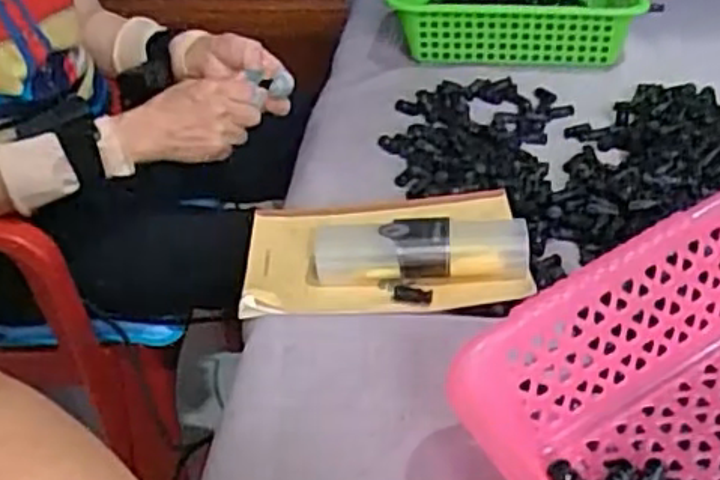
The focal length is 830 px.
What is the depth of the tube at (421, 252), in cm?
62.2
